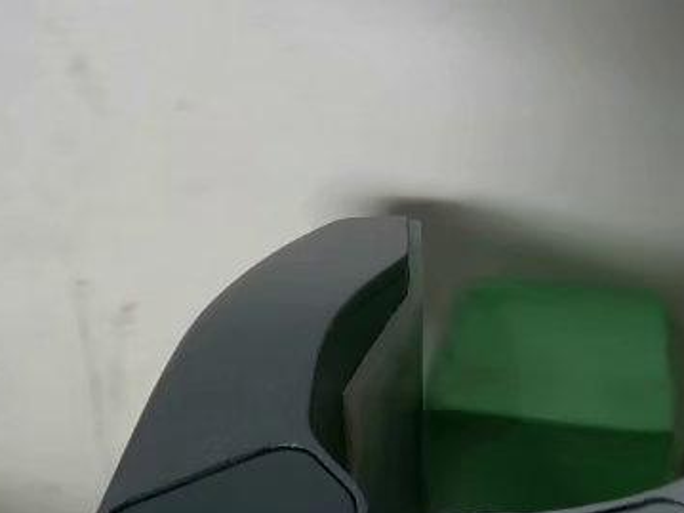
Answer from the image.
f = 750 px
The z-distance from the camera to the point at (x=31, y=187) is 16.6 cm.
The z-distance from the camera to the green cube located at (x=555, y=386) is 11.2 cm.
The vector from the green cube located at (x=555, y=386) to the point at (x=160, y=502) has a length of 6.5 cm.
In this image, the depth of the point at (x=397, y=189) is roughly 14.2 cm.
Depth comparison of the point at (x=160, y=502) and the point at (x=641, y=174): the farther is the point at (x=641, y=174).
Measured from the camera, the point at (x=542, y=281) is 14.4 cm away.
